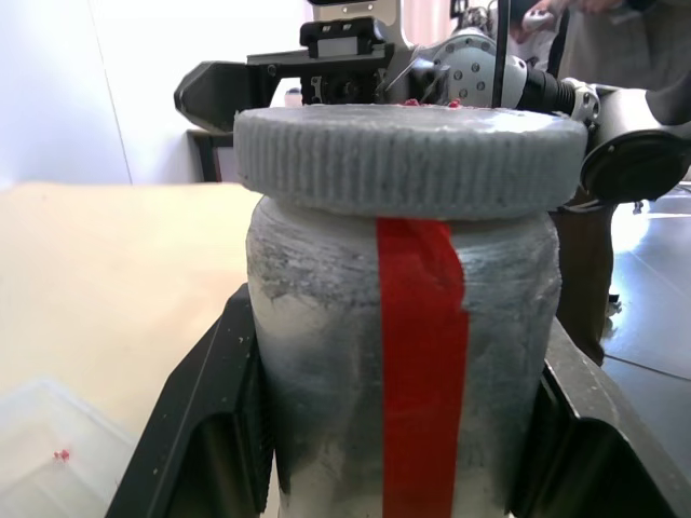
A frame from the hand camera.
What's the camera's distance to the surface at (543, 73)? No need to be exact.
0.28 meters
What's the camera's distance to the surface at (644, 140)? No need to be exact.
0.27 meters
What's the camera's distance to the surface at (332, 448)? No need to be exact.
0.06 meters
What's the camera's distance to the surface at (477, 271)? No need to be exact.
0.06 meters
